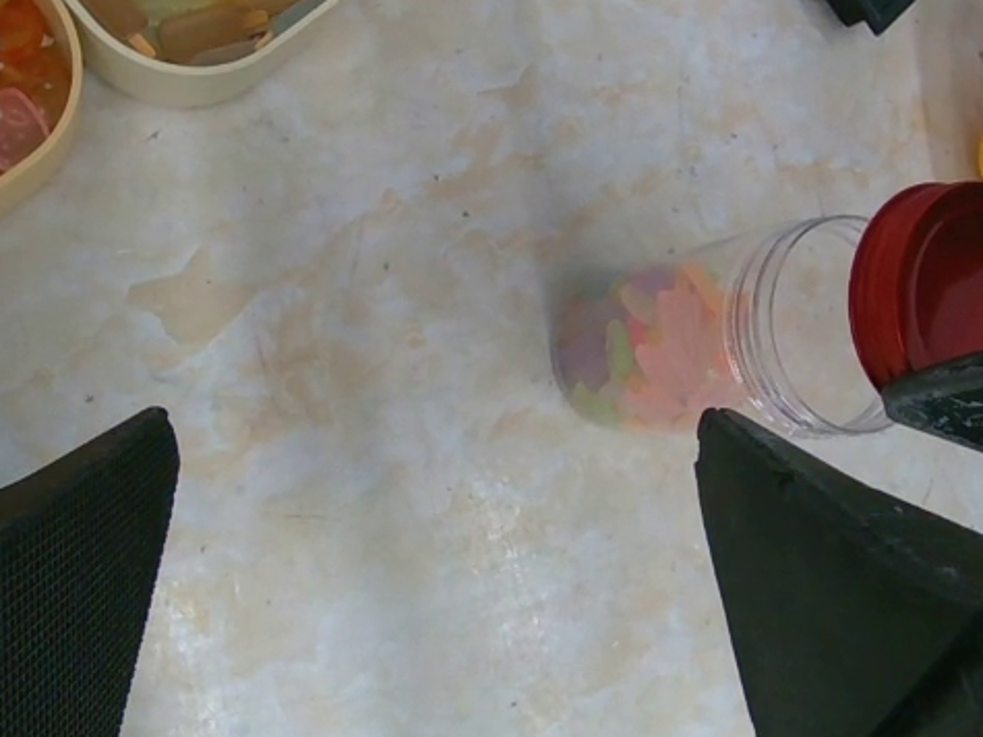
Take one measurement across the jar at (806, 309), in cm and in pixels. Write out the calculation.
Physical span: about 5.9 cm
Edge pixels: (783, 227), (841, 436)
Apparent span = sqrt((841 - 783)^2 + (436 - 227)^2) = 217 px
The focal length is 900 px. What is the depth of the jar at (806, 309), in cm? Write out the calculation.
Depth = focal length * physical span / apparent span = 900 * 5.9 / 217 = 24.5 cm
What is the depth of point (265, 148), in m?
0.315
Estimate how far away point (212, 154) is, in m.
0.308
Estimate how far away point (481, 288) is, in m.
0.338
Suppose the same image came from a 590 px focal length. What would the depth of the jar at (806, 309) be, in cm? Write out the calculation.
Depth = focal length * physical span / apparent span = 590 * 5.9 / 217 = 16.0 cm
